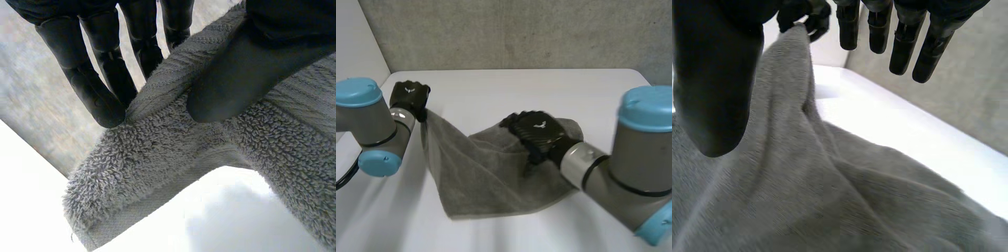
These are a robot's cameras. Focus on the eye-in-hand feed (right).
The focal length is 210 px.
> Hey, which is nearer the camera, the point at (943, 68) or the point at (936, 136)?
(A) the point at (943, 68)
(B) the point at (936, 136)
(B)
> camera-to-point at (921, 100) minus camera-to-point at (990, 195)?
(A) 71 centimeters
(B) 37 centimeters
(B)
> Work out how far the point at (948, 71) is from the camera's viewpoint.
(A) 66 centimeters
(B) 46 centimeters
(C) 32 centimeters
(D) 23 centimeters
(A)
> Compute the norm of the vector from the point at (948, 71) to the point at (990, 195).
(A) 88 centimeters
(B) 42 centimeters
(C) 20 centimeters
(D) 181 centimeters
(B)
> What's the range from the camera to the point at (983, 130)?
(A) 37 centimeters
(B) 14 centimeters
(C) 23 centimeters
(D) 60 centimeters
(D)
